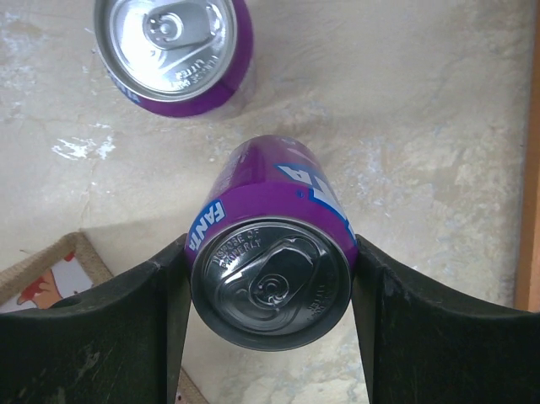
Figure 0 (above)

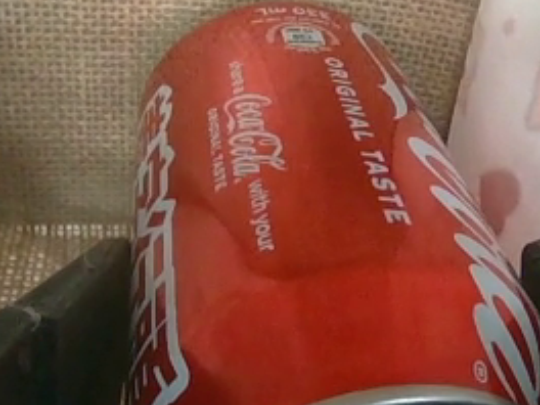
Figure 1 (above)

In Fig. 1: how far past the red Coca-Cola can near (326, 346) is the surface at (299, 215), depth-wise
0.021 metres, approximately.
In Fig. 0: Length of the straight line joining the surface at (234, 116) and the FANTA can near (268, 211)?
It comes to 0.154 metres.
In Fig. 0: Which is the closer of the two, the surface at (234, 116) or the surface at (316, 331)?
The surface at (316, 331), by the look of it.
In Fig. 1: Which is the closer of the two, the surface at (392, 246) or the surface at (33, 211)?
The surface at (392, 246) sits closer.
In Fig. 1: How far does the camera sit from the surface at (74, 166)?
0.202 metres from the camera.
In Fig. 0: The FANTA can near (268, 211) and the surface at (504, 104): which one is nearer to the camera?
Should be the FANTA can near (268, 211).
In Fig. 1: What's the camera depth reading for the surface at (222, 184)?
I'd say 0.137 metres.
